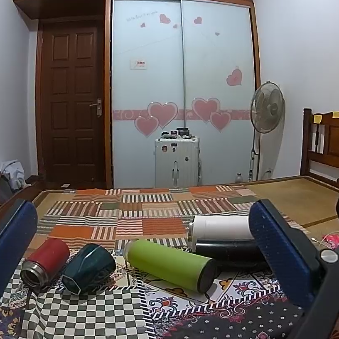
| the suitcase at 177,162 camera range | 207.5 centimeters |
| the black flask at 229,251 depth (from camera) | 45.6 centimeters |
| far object the red cup at 46,261 vs the white cup at 220,228 | The white cup |
| 3D dist the dark green cup at 88,268 to the red cup at 46,261 | 8.5 centimeters |
| the lime green flask at 170,264 depth value | 42.2 centimeters |
| camera depth of the bed at 164,205 | 135.5 centimeters |
